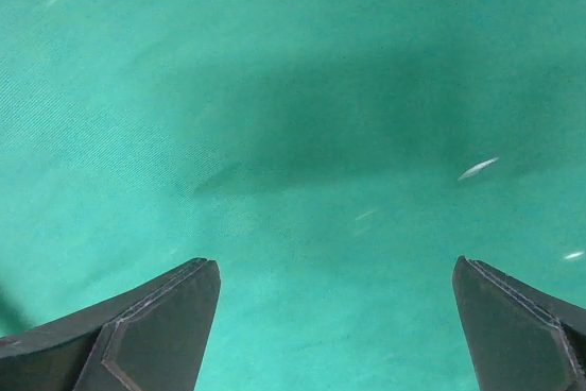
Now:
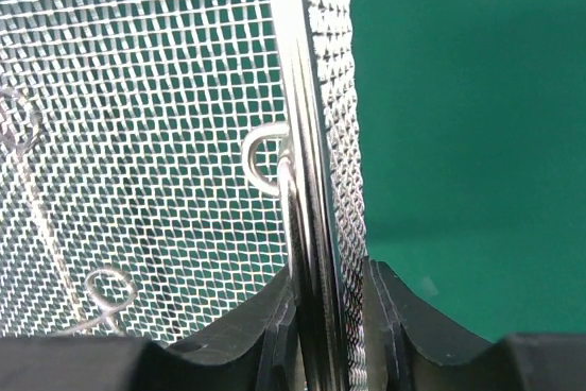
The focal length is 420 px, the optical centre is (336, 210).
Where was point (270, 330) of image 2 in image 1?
on the gripper
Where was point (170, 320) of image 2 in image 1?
out of view
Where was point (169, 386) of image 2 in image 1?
on the gripper
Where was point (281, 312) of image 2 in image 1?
on the gripper
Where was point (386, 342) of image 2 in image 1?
on the gripper
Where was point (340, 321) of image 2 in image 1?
on the gripper
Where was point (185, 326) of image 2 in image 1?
out of view
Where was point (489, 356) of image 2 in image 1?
on the gripper
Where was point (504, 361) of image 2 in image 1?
on the gripper
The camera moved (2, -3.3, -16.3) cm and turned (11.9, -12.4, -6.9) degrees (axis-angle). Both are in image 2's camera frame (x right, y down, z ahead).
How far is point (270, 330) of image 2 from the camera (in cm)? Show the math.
In image 1: it moves with the camera, so can't triangulate
Depth by eye ≈ 8.3 cm
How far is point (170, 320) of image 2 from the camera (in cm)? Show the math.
In image 1: out of view, so can't triangulate
Depth by eye ≈ 20.8 cm
